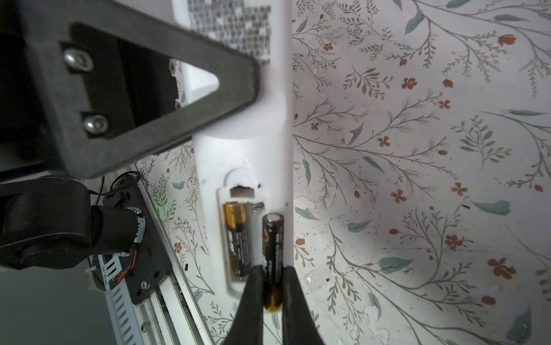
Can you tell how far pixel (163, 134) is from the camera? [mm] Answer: 78 mm.
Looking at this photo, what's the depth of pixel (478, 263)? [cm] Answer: 17.6 cm.
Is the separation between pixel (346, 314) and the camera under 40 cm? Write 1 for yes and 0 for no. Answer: 1
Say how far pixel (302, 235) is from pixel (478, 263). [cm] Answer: 16.3 cm.
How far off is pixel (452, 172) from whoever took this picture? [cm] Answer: 20.2 cm.
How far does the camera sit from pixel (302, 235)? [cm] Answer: 23.3 cm.
